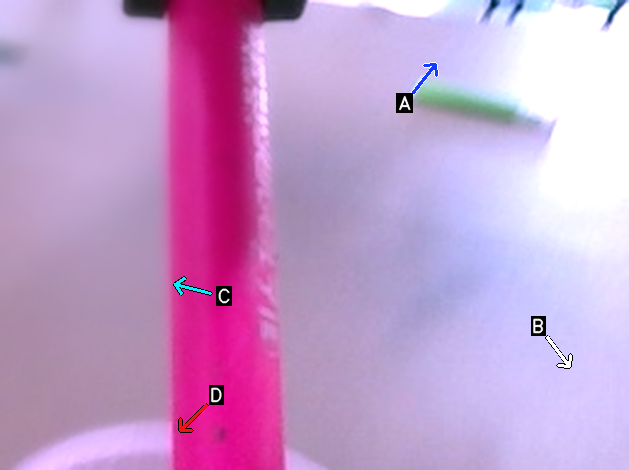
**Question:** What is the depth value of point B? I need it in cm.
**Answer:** 49.1cm.

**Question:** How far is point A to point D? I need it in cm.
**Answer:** 97.6cm.

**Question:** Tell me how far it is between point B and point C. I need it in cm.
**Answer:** 39.5cm.

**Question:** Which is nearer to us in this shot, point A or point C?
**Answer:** Point C.

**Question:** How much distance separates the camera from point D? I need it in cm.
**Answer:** 11.9cm.

